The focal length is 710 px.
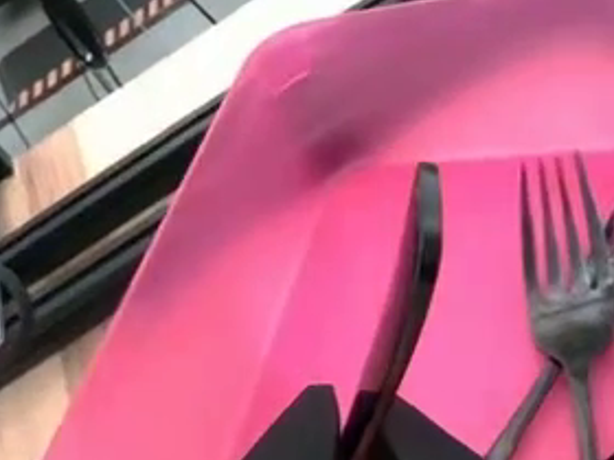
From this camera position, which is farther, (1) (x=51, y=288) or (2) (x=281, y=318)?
(1) (x=51, y=288)

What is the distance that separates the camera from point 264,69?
0.271 meters

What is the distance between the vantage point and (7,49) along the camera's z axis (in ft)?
9.557

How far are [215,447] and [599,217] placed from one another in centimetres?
14.7

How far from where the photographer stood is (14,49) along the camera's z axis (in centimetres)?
288.2

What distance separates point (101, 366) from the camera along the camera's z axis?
195 mm

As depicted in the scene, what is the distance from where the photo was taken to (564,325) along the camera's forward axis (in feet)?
0.707

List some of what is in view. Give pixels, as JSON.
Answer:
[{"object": "dark fork", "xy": [411, 283]}]

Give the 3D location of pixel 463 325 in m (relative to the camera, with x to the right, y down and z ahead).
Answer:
(0.051, 0.032, 0.234)

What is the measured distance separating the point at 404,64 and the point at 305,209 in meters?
0.067

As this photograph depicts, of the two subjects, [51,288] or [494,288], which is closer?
[494,288]

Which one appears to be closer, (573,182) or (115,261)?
(573,182)

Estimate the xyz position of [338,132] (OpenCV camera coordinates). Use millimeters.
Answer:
(12, -38, 292)

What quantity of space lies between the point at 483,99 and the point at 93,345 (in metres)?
0.187

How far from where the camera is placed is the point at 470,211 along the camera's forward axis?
10.41 inches

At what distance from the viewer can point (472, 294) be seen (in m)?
0.241

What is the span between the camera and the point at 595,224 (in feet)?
0.770

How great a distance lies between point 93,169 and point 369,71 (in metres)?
0.187
